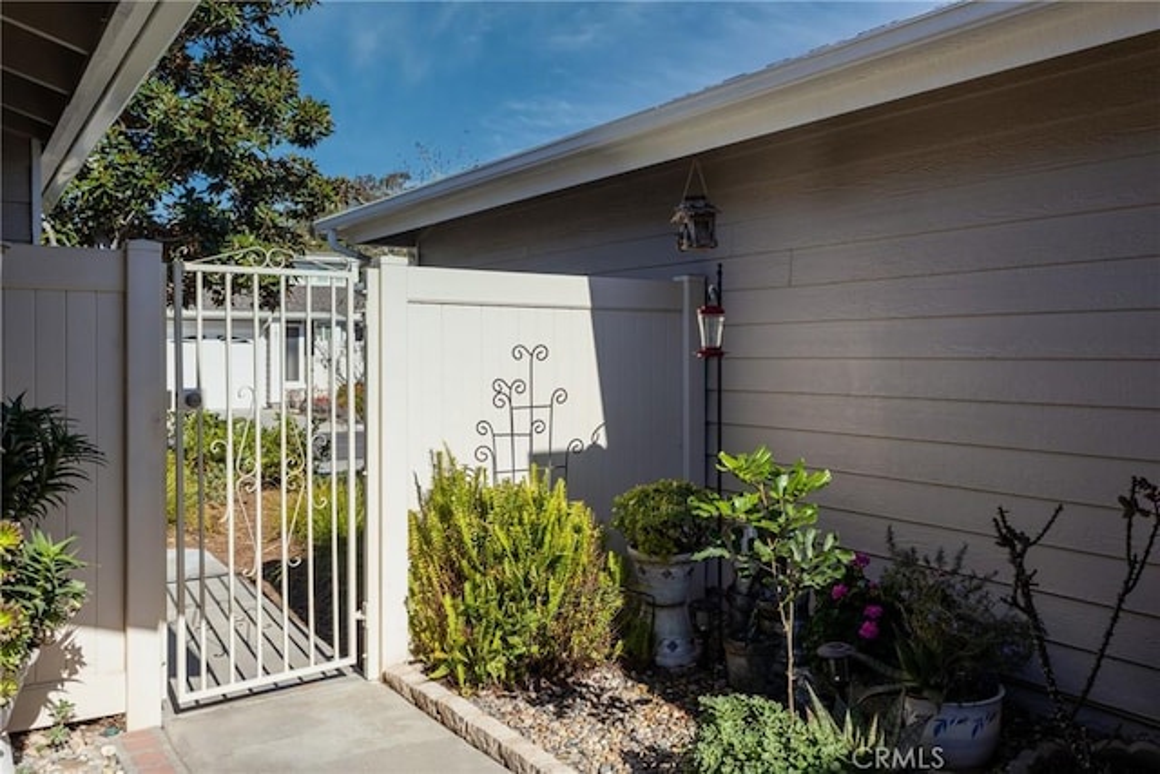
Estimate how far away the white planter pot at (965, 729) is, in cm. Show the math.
Edge pixels: (1003, 688), (945, 766)
True size ~ 33.6 cm
Apparent size = sqrt((1003 - 945)**2 + (766 - 688)**2) = 97 px
Focal length ~ 850 px
Depth = focal length * true size / apparent size = 850 * 33.6 / 97 = 294.4 cm
